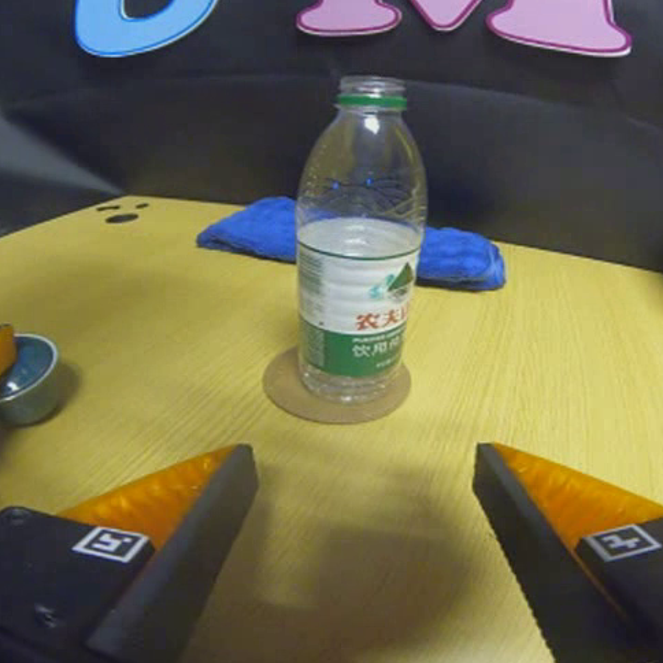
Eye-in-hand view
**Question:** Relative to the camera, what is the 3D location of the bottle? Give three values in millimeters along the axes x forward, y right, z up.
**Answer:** 189, 3, 64

